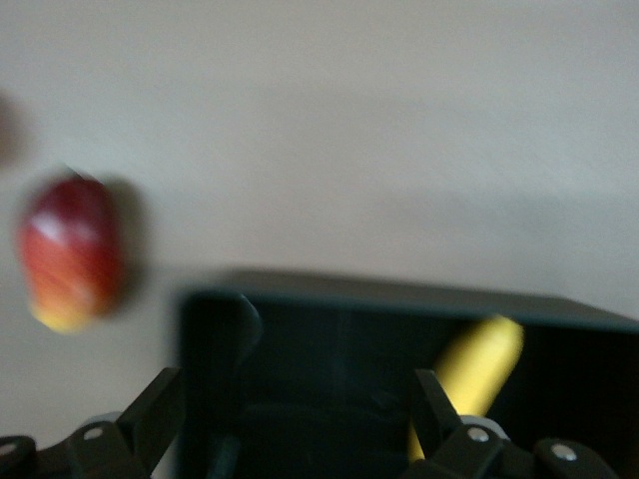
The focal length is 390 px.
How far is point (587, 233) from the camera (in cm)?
32.6
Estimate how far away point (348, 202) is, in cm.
32.0
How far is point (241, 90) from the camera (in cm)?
30.5
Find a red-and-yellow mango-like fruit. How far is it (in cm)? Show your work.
Location: (70, 243)
Opposite edges: (57, 181), (86, 323)
Size in pixels = sqrt((86 - 57)**2 + (323 - 181)**2) = 145 px
True size ~ 10.5 cm
Distance from the camera = focal length * true size / size in pixels = 390 * 10.5 / 145 = 28.2 cm
